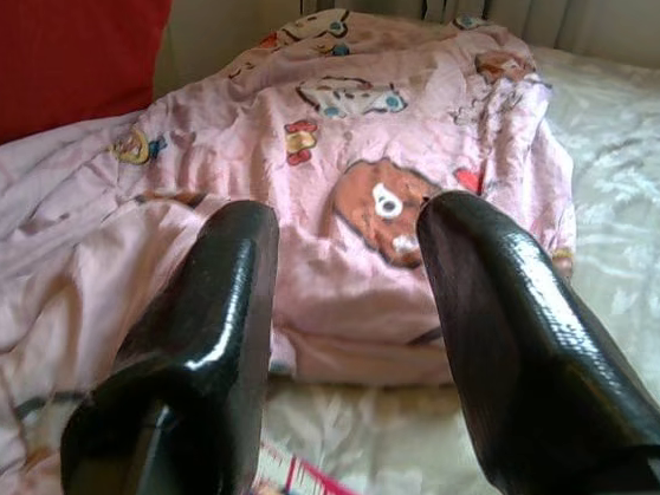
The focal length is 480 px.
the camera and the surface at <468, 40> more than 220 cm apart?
No
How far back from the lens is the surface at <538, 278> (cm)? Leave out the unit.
6.4
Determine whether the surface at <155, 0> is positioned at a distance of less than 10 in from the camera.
No
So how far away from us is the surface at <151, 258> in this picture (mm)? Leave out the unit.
450
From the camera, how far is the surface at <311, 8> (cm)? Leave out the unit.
154.5
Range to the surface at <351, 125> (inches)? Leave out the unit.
32.6
